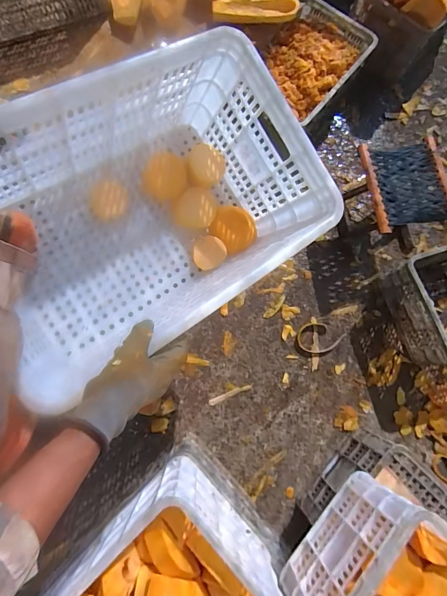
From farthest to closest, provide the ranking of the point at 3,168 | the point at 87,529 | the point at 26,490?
the point at 87,529 → the point at 3,168 → the point at 26,490

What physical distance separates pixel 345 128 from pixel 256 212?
0.915 metres

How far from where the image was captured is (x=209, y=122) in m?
0.696

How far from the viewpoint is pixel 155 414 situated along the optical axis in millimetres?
1251

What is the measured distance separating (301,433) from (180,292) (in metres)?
0.785

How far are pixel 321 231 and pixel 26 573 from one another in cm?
51.2

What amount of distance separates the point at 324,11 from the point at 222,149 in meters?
0.948

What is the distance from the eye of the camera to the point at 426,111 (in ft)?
4.699

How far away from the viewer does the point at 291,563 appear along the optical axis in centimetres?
95.4

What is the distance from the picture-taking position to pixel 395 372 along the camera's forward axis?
1.312 m

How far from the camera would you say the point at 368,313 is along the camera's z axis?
1323mm

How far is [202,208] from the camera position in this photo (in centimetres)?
72.3

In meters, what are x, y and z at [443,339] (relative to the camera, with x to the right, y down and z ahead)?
(0.655, 0.107, 1.099)

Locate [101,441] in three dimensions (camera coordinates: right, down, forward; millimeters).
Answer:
(-122, 136, 372)

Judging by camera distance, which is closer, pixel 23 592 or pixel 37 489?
pixel 37 489

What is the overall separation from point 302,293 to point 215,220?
700mm

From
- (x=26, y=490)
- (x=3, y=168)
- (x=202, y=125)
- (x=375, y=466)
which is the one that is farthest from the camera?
(x=375, y=466)

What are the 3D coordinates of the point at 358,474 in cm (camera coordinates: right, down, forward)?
(34.7, 43.9, 100.1)

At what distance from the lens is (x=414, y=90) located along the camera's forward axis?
146.1 centimetres

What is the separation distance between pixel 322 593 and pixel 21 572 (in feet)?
2.297

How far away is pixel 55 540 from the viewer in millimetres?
1198

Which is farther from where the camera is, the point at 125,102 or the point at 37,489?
the point at 125,102

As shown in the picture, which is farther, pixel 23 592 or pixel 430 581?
pixel 23 592
